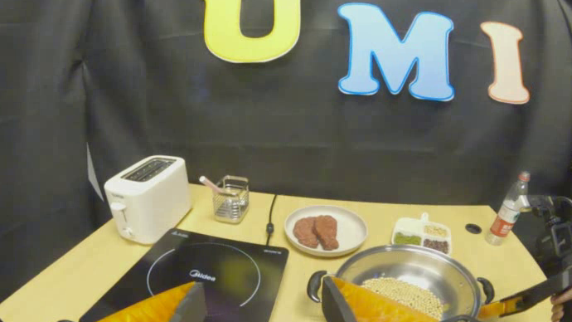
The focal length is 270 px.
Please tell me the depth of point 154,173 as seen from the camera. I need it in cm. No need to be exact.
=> 62 cm
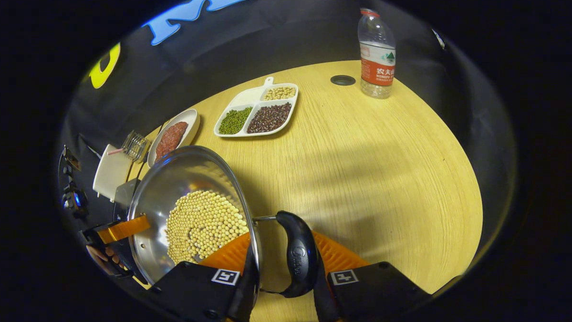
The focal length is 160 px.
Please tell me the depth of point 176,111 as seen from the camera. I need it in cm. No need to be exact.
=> 44 cm
